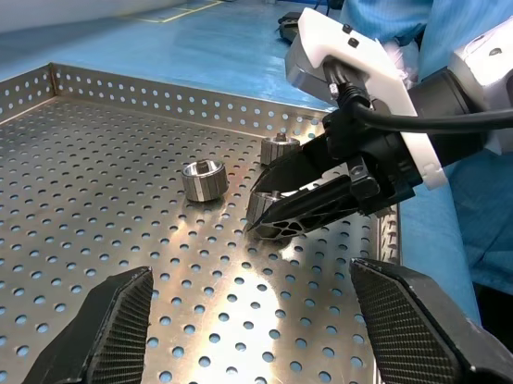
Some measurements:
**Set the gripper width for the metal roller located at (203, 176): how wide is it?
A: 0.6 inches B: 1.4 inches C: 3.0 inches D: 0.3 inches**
B: 1.4 inches

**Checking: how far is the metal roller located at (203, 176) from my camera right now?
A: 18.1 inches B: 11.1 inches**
B: 11.1 inches

